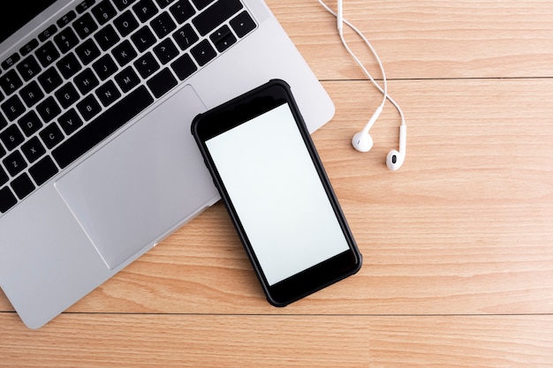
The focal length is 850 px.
What distance separates point (162, 30) from the camera, in meters? No need to be exact. Leave out the unit.

0.66

What's the distance to the keyboard key near (102, 126) from the camera position, in meters? No need to be exact. Leave out the unit.

0.66

Estimate depth: point (333, 242). (Unit: meters) No need to be exact. Leave out the unit.

0.67

depth of the white earbud near (364, 135)
(Unit: meters) No need to be exact. Leave out the unit.

0.68

